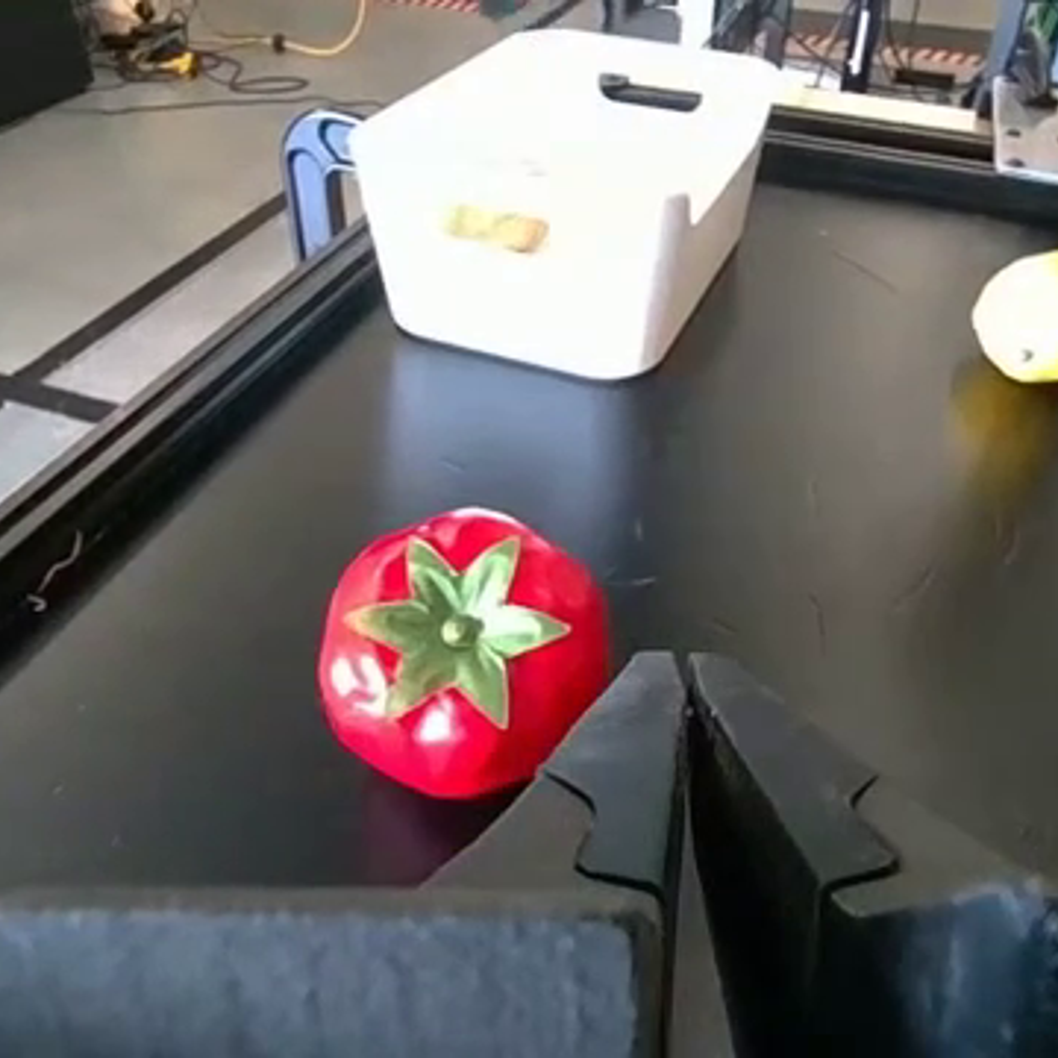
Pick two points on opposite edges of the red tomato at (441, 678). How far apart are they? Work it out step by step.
Real size ≈ 6.4 cm
Endpoints: (382, 768), (537, 536)
Apparent size = √((537 - 382)² + (768 - 536)²) = 279 px
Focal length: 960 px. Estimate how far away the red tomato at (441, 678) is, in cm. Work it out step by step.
Depth = focal length × real size / apparent size = 960 × 6.4 / 279 = 22.0 cm
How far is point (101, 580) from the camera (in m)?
0.302
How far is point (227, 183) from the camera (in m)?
2.708
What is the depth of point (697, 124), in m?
0.494
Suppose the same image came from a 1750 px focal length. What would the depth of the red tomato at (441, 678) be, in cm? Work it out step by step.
Depth = focal length × real size / apparent size = 1750 × 6.4 / 279 = 40.1 cm
